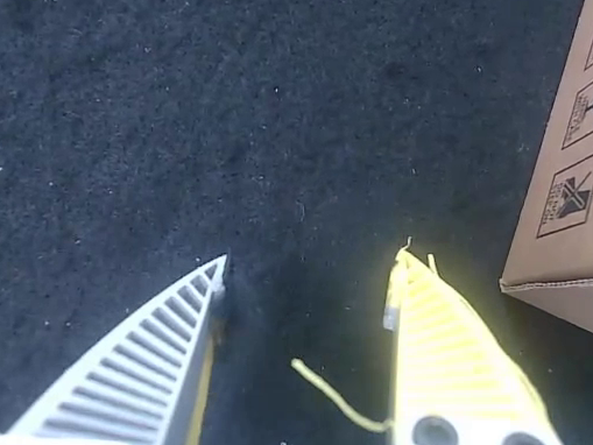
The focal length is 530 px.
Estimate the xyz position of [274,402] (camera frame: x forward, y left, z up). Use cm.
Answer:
(15.5, 0.6, -5.2)

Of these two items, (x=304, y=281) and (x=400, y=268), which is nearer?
(x=400, y=268)

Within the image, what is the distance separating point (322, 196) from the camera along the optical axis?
169 mm

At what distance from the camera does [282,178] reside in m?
0.169

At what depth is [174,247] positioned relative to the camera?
16.0cm

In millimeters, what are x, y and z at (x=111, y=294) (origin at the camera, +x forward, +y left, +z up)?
(155, 54, -21)

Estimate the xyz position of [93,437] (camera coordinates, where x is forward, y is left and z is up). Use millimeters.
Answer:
(81, 30, -32)

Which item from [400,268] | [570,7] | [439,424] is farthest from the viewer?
[570,7]

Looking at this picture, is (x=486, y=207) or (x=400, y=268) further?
(x=486, y=207)

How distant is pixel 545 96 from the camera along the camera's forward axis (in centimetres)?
18.8

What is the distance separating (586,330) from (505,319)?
1.06 inches

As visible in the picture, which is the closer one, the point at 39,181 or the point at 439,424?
the point at 439,424

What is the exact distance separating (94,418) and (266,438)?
0.256 feet

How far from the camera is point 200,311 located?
113 millimetres

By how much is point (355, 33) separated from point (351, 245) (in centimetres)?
7.5

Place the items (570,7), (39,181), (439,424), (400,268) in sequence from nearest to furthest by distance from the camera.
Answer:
(439,424), (400,268), (39,181), (570,7)

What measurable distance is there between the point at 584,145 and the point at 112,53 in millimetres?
148

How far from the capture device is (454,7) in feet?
0.625

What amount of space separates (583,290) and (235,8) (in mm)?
136

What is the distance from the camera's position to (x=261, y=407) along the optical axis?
154mm

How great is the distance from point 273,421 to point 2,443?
0.301 feet

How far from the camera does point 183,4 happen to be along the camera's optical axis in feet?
0.579

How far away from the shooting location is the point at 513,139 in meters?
0.183
